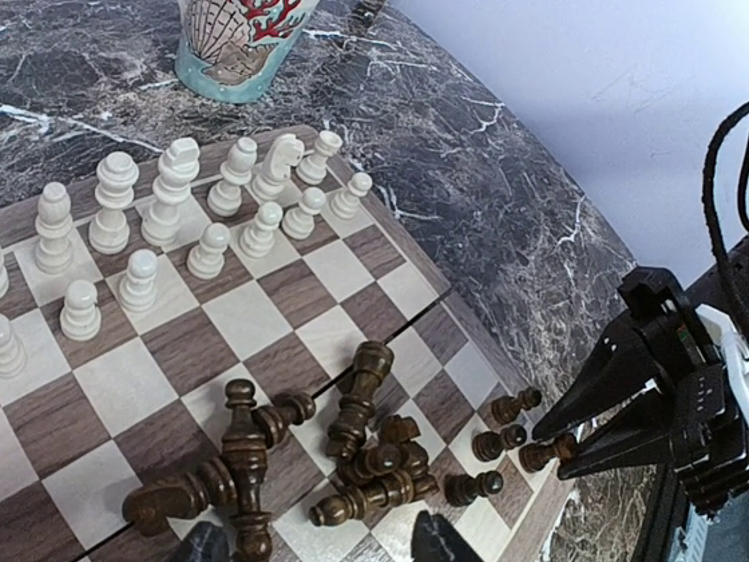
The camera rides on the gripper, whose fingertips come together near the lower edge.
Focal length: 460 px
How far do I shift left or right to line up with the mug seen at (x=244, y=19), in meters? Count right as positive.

-0.045

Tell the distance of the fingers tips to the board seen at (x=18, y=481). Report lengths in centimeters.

10.6

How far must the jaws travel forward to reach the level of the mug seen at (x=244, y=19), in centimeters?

23.4

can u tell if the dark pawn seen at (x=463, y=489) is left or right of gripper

right

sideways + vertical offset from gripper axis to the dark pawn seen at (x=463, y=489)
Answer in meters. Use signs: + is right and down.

[0.066, 0.068]

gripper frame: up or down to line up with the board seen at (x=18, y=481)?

down

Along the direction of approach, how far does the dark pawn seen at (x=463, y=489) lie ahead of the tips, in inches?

2.9

